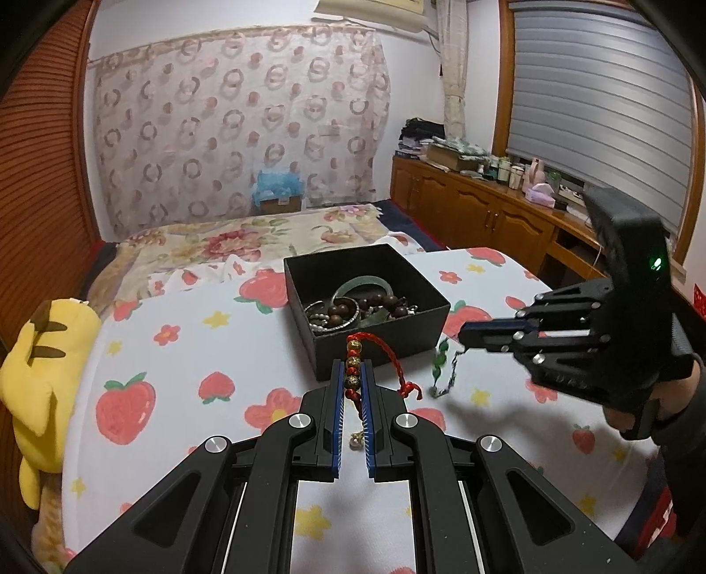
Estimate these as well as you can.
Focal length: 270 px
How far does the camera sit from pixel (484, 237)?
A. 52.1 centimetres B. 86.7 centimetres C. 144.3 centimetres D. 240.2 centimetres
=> C
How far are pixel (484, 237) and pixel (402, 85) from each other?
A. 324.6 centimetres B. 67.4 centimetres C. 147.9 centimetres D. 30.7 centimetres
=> C
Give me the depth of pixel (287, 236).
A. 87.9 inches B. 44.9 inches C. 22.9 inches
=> B
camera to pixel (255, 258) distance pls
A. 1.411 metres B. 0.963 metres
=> B
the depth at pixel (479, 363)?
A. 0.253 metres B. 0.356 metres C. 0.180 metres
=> A
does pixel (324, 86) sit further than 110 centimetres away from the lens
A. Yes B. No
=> A
